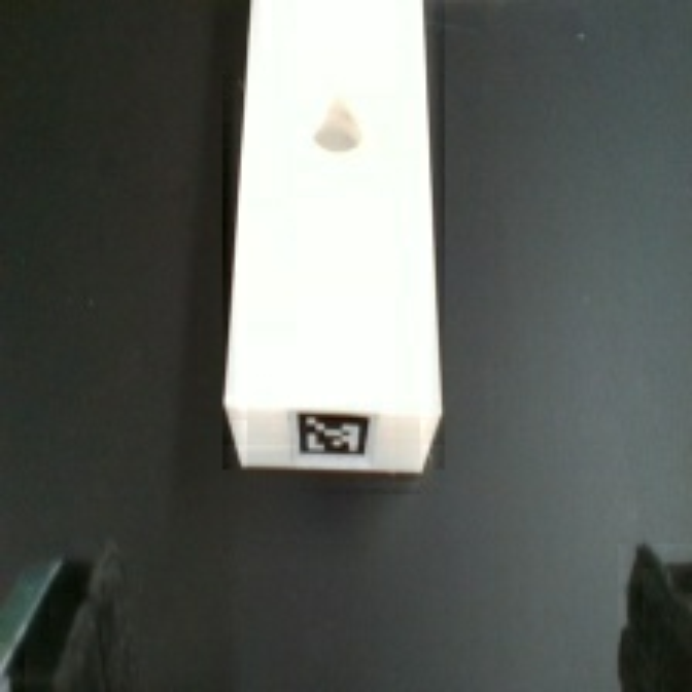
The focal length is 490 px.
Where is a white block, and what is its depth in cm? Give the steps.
Pixel: (335, 362)
Edges: (236, 236), (430, 236)
Apparent size = 430 - 236 = 194 px
Real size ≈ 5.7 cm
Depth = focal length · real size / apparent size = 490 · 5.7 / 194 = 14.4 cm
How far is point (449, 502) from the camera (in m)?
0.16
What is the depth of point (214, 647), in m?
0.14
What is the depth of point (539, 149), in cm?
19.5
